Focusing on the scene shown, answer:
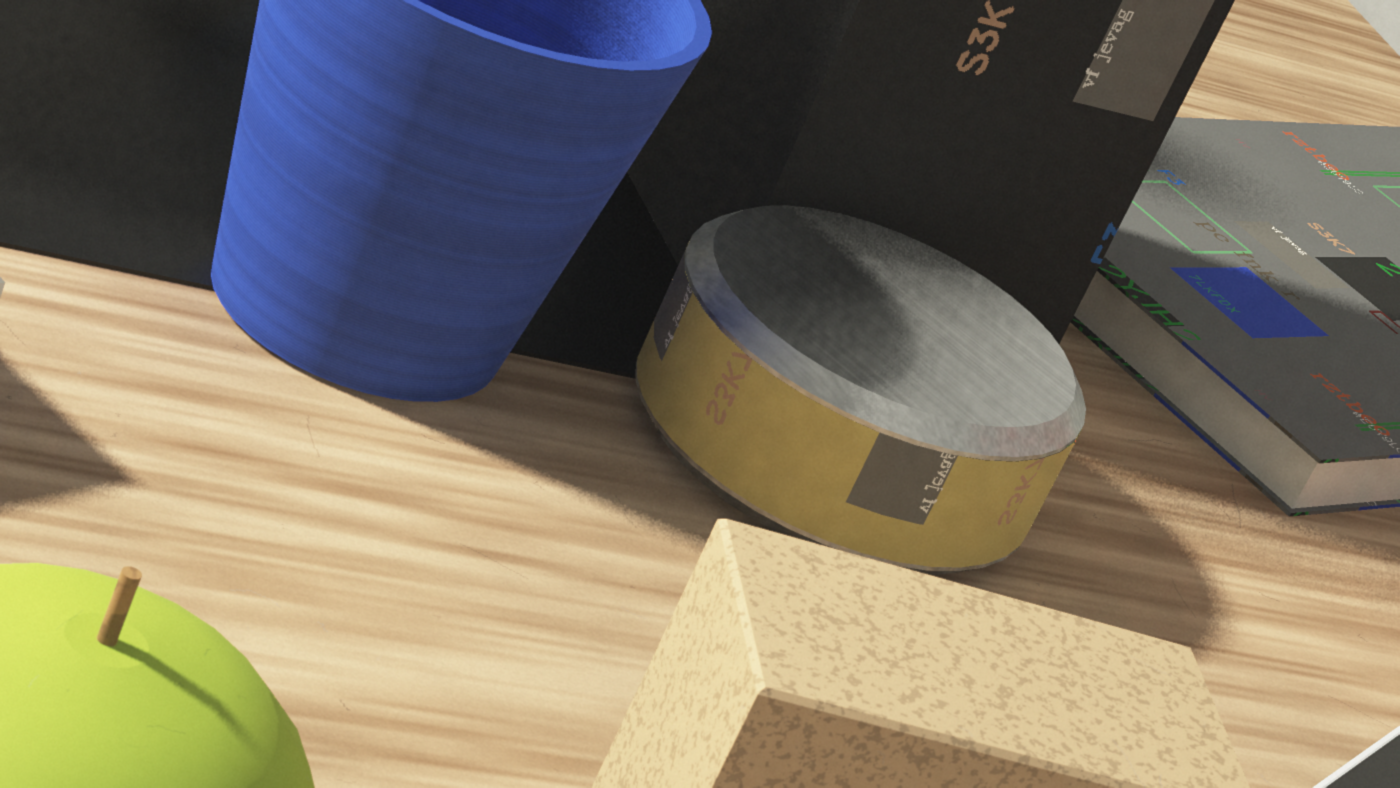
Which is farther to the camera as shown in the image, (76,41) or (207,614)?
(76,41)

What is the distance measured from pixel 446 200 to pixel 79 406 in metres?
0.073

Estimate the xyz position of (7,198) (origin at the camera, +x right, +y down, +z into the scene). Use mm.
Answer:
(-130, -37, 618)

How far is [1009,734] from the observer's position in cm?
40.3

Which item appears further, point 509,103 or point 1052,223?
point 1052,223

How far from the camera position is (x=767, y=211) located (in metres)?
0.660

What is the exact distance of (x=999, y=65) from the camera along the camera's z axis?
670 millimetres

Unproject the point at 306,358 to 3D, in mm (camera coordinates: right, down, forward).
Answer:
(-72, -7, 605)

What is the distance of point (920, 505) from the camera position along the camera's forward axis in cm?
61.5

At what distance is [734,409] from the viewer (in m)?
0.616

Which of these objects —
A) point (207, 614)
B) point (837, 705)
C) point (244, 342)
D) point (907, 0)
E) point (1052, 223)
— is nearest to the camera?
point (837, 705)

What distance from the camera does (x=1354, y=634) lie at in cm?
68.5

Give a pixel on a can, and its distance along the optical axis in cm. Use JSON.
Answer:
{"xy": [858, 389], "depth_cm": 60.8}

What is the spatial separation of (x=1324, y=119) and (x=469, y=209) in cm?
44.8

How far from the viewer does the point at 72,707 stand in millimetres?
383

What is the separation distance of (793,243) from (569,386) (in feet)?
0.174

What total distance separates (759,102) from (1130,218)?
0.474 feet

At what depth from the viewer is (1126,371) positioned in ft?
2.475
